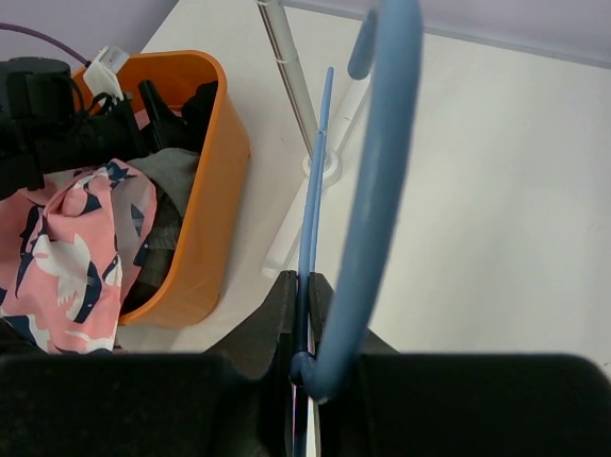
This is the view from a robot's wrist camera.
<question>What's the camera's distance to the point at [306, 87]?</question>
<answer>18 in</answer>
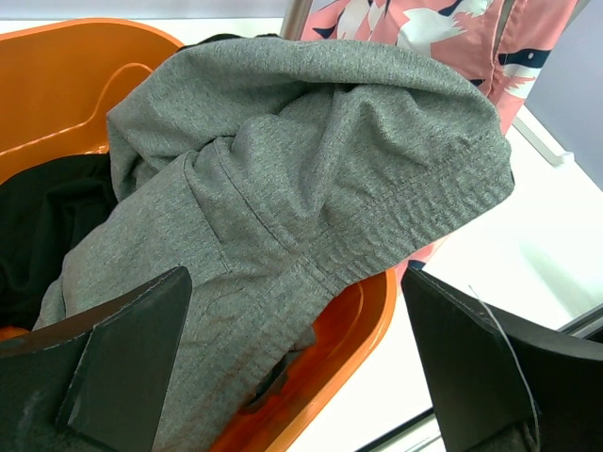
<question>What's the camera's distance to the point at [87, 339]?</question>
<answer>3 in</answer>
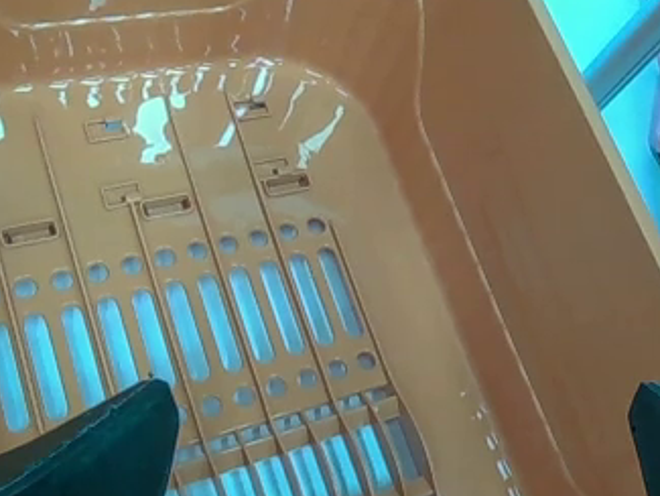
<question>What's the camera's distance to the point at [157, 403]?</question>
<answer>6 in</answer>
